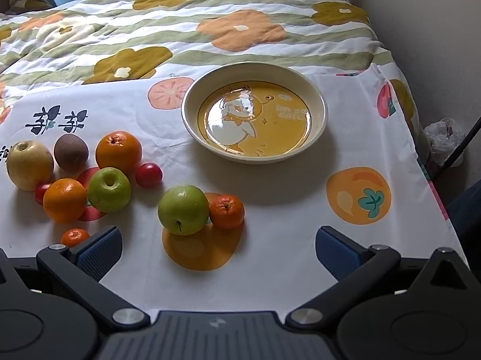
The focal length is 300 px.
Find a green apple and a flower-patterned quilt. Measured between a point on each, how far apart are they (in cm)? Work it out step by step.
Green apple: pixel (183, 208), depth ≈ 30.1 cm
Flower-patterned quilt: pixel (188, 27), depth ≈ 96.4 cm
Offset in the image plane ≈ 49.6 cm
Depth offset = 96.4 − 30.1 = 66.3 cm
Distance = √(offset in the image plane² + depth offset²) = √(49.6² + 66.3²) = 82.8 cm
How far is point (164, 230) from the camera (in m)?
0.333
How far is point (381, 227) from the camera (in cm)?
31.3
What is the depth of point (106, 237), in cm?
11.0
